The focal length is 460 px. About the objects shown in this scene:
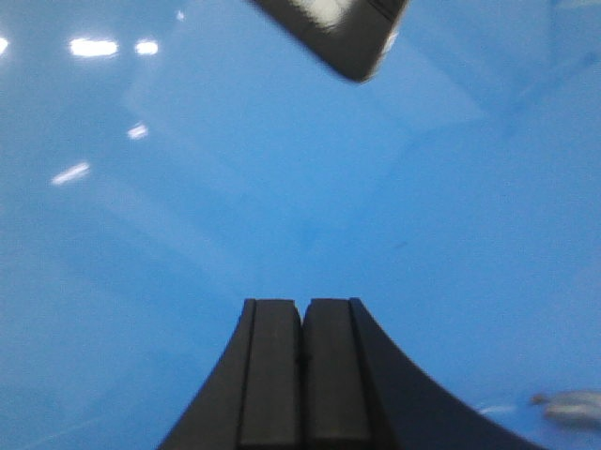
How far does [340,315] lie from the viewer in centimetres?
10.3

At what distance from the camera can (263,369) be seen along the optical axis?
0.086 m

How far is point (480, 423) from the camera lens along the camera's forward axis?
0.227 feet

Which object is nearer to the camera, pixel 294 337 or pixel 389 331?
pixel 294 337

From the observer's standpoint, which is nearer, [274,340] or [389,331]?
[274,340]

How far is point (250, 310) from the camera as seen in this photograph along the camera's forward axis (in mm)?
106

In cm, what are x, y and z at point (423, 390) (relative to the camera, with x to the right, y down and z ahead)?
(2.0, 3.0, 7.7)

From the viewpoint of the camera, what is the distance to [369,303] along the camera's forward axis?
0.239 m

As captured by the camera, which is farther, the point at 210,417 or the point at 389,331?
the point at 389,331

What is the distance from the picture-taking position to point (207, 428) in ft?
0.235

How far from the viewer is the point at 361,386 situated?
83mm

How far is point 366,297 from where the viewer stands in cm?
23.9

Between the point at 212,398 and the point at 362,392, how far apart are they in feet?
0.084

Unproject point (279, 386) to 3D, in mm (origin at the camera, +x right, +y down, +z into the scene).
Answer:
(-3, 31, 81)

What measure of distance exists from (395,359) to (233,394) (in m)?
0.031

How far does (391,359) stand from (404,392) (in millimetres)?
11
